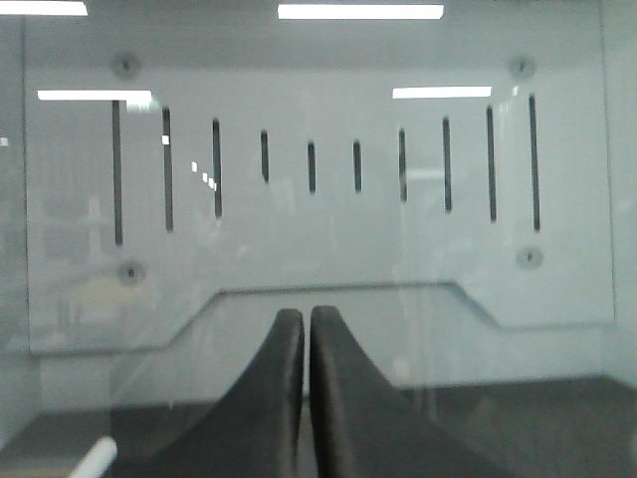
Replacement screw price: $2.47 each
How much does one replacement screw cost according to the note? $2.47
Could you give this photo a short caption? Dark gripper before a slotted grey panel
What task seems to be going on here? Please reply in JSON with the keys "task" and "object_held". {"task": "unclear; the gripper is facing a slotted panel", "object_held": null}
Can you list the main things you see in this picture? dark gripper fingers, slotted grey panel, bright light strips, white rod-like object
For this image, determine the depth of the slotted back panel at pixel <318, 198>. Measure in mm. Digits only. 1032
